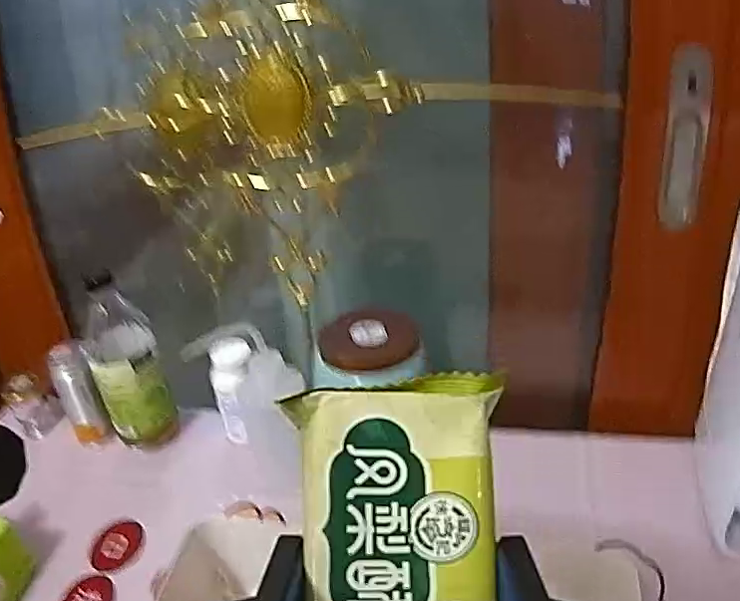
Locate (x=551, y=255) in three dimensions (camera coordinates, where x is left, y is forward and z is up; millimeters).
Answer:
(-168, 554, 45)

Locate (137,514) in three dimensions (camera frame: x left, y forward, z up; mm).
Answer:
(229, 534, -200)

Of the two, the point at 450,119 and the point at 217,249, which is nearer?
the point at 450,119

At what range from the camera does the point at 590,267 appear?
547 mm

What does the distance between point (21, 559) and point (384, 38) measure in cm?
55.7

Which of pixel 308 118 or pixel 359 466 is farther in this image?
pixel 308 118

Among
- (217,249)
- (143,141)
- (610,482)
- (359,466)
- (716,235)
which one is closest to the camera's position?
(359,466)

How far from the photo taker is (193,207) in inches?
23.71

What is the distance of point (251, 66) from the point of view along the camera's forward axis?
510mm

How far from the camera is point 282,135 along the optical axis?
21.04 inches

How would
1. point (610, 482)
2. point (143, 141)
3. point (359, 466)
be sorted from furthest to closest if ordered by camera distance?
point (143, 141)
point (610, 482)
point (359, 466)

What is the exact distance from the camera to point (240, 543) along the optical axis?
0.420 meters

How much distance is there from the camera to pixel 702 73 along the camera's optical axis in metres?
0.421

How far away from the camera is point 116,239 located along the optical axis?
635mm

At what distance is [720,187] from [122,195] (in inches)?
22.84

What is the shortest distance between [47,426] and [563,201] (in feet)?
2.064

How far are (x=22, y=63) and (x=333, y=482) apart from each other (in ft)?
2.062

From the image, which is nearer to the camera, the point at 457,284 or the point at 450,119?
the point at 450,119

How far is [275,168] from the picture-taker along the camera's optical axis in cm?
55.3

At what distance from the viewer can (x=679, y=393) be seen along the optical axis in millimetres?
563

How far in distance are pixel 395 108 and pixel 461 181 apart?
8.9 cm

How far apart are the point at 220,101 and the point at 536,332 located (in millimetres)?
379

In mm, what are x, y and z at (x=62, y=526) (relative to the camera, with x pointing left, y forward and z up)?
(311, 522, -214)
